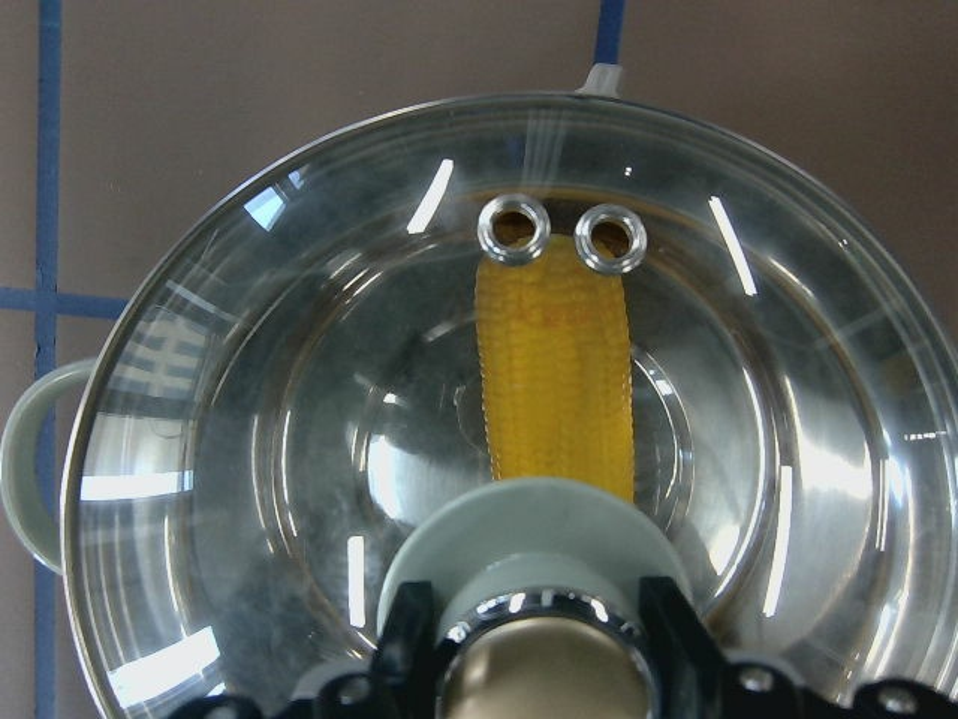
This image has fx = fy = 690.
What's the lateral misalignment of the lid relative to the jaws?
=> 8.1 cm left
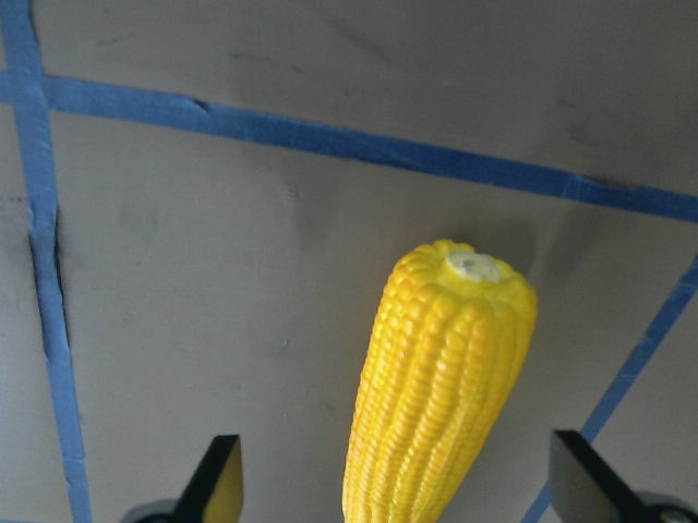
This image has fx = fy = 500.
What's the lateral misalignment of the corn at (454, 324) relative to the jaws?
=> 1.8 cm right
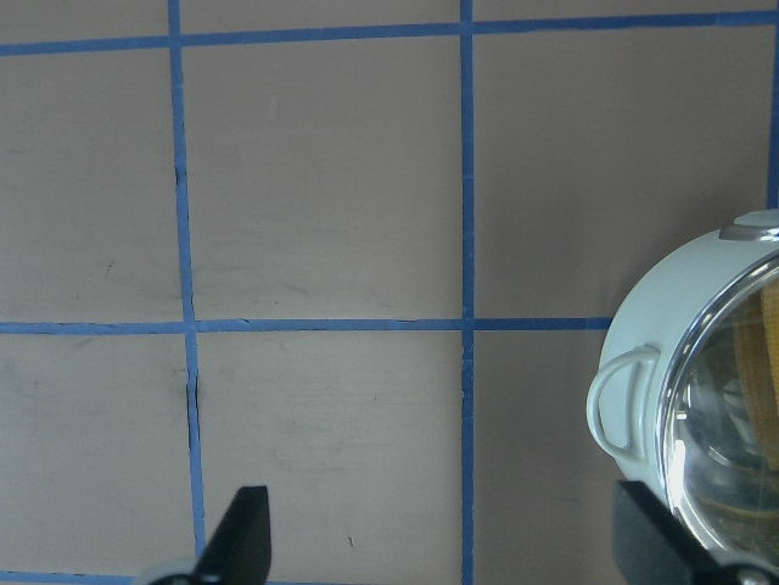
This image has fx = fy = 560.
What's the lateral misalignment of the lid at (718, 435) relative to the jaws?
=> 23.3 cm right
